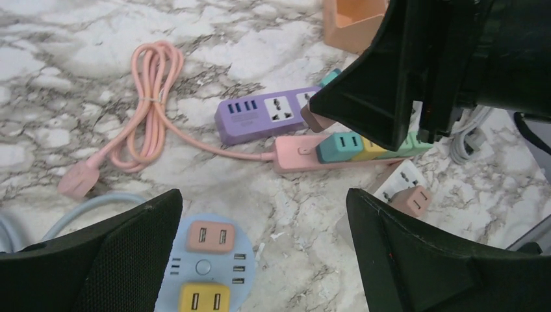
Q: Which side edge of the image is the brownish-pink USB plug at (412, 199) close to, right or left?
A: Right
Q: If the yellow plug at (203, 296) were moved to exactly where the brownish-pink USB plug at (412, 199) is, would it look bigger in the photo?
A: No
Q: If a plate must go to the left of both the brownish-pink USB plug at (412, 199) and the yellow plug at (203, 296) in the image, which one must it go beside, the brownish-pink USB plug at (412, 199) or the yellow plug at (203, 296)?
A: The yellow plug
